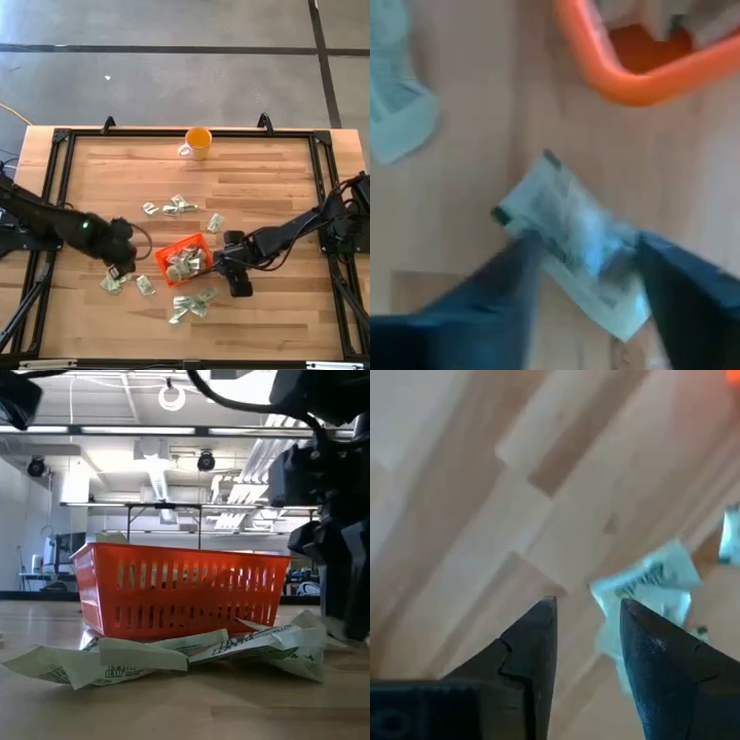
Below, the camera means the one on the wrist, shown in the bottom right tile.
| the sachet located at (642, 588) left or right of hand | right |
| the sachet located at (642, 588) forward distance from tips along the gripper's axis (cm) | 9.1 |
